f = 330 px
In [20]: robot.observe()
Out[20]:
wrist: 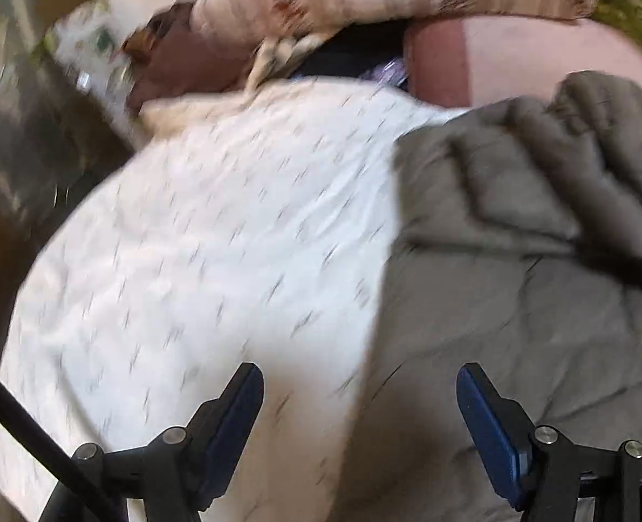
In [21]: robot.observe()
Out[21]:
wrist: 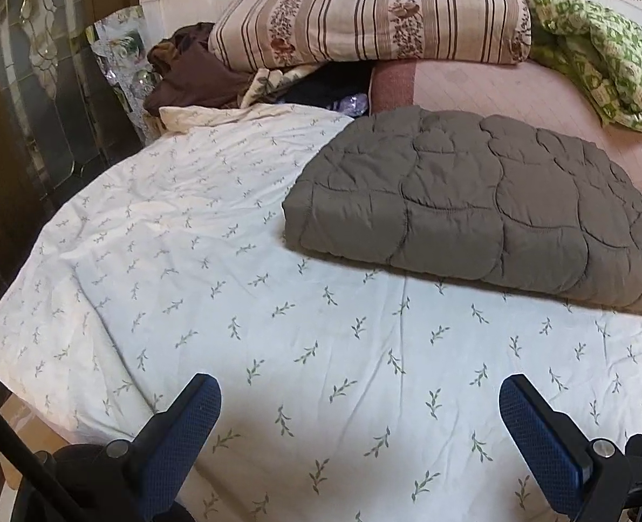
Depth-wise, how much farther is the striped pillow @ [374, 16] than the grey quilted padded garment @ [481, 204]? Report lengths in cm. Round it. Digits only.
27
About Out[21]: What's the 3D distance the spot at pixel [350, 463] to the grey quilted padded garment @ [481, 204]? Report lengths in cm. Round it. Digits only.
26
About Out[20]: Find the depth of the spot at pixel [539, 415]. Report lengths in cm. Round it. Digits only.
14
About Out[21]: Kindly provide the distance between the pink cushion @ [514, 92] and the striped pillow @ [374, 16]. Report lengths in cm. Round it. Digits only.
34
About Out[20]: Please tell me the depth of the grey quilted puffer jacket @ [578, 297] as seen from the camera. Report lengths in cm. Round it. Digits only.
18
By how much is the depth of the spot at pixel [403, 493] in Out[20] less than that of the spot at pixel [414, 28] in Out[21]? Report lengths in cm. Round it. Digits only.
42
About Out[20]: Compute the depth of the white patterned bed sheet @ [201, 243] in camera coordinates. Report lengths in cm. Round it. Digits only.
35
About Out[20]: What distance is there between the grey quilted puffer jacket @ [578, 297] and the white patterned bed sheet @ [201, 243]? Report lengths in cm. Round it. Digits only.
36
